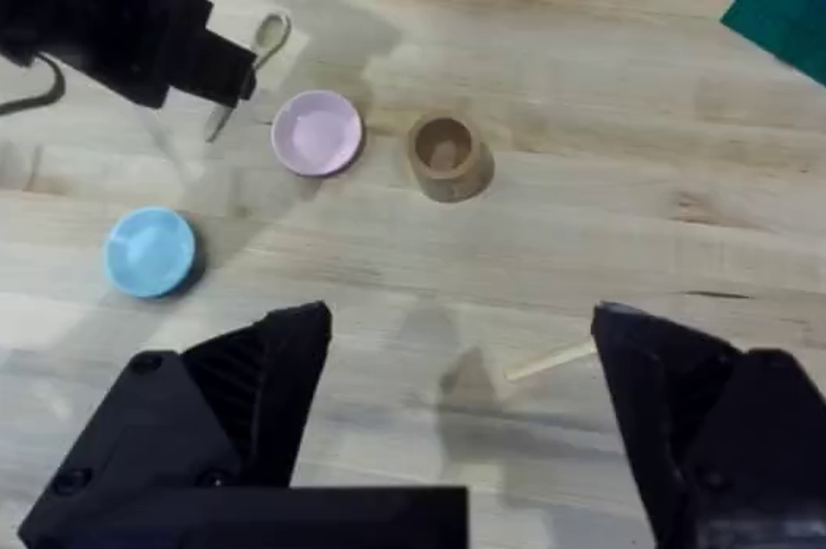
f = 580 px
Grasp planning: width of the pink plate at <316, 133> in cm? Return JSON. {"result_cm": 7.7}
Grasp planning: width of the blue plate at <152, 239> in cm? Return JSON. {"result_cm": 7.9}
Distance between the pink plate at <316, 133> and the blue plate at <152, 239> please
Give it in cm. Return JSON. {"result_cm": 16.9}
